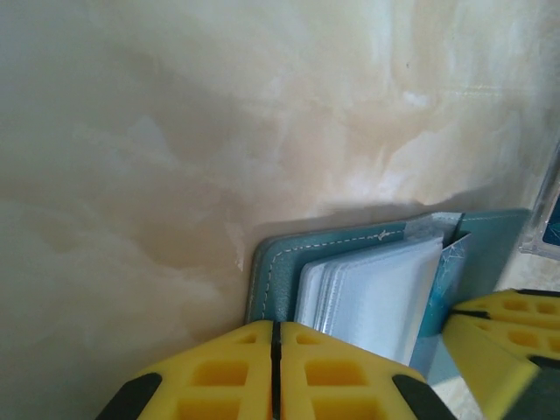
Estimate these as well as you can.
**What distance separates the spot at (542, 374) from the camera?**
12.1cm

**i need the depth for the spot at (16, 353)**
6.0cm

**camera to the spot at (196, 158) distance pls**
6.9cm

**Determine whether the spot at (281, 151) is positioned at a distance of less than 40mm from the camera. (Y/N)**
N

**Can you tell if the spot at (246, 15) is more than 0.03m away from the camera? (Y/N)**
Y

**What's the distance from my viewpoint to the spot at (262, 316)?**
9.0cm

